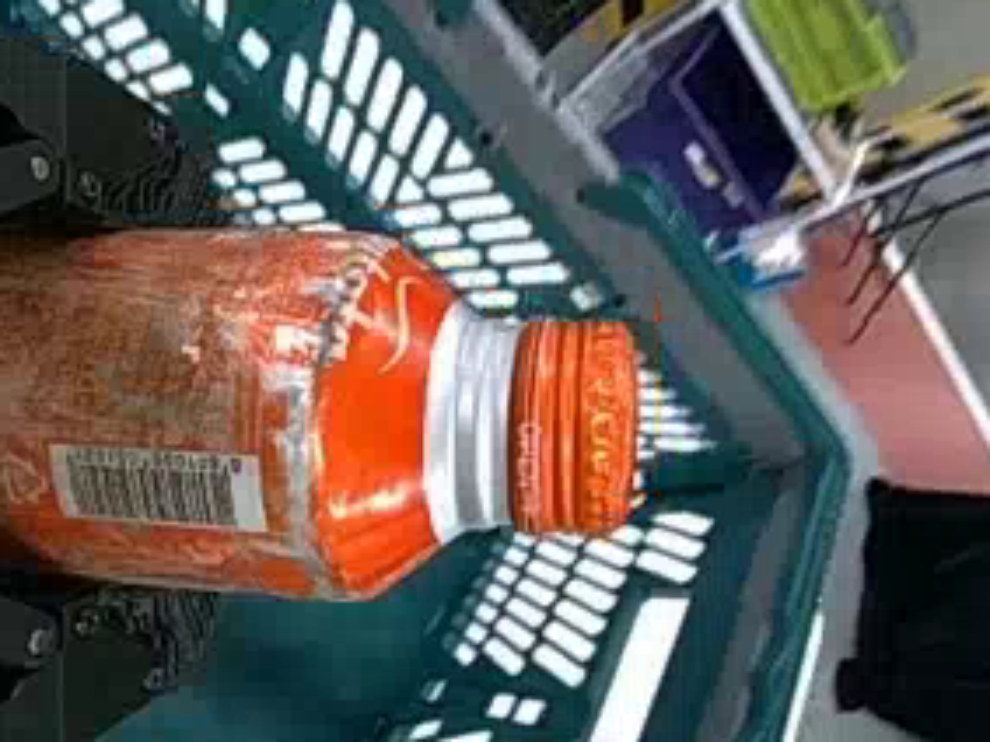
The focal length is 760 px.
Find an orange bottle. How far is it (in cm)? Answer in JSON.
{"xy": [218, 411], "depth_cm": 12.0}
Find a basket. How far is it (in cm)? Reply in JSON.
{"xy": [442, 705], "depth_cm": 42.3}
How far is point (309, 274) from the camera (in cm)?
12.8
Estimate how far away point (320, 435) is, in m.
0.12
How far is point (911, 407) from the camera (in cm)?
271.3
